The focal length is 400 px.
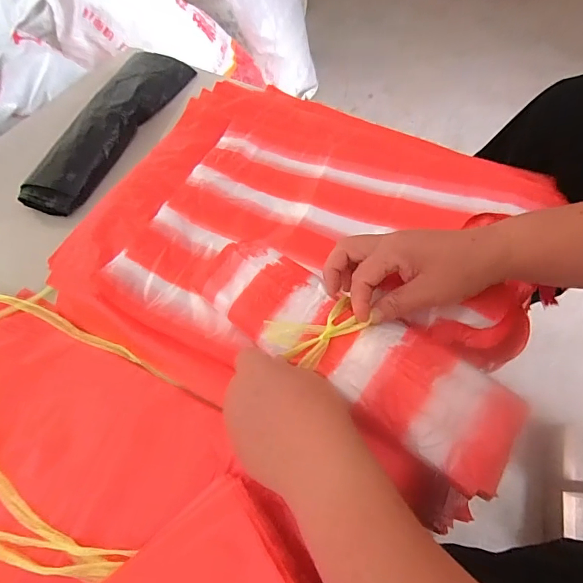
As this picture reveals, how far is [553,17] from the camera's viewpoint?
1.443 m

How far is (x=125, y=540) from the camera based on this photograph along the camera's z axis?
12.68 inches

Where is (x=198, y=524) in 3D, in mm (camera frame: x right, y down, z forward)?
(-70, 175, 300)

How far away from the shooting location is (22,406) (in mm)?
396

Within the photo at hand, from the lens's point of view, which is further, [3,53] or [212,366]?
[3,53]

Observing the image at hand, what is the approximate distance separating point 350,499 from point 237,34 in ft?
4.172

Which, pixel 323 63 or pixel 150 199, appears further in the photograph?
pixel 323 63

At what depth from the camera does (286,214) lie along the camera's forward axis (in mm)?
476

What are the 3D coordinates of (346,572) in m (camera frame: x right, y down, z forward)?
(0.029, 0.148, 0.211)

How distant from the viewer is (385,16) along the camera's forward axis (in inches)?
60.16

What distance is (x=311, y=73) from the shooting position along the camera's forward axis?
130.8cm

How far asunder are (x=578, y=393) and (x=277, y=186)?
2.152 feet

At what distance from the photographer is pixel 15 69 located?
0.703 meters

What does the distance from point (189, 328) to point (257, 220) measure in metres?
0.158

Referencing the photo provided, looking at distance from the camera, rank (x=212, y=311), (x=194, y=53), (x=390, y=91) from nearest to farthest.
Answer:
(x=212, y=311) < (x=194, y=53) < (x=390, y=91)

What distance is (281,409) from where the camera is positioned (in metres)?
0.270

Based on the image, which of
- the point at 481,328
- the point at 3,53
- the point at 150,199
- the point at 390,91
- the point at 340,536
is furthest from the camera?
the point at 390,91

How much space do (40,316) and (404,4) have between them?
1.722 meters

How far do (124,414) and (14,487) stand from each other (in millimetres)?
108

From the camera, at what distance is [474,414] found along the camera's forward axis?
1.016ft

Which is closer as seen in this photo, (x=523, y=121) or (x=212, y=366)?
(x=212, y=366)

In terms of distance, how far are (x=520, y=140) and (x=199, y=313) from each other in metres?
0.470

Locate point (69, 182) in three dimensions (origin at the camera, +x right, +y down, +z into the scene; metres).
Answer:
(-0.304, -0.149, 0.549)
